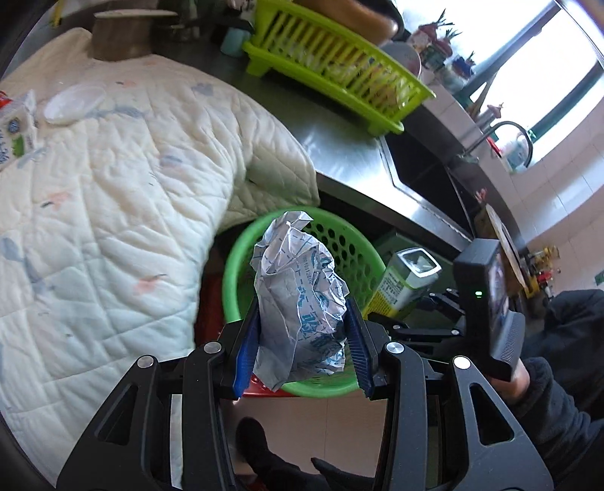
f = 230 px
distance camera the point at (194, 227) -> around 182 millimetres
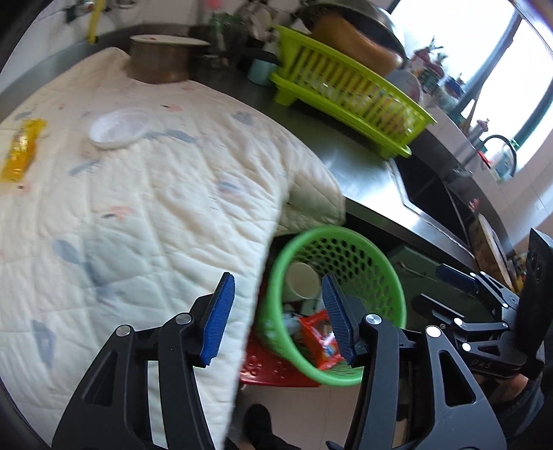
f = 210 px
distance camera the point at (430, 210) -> around 735 millimetres
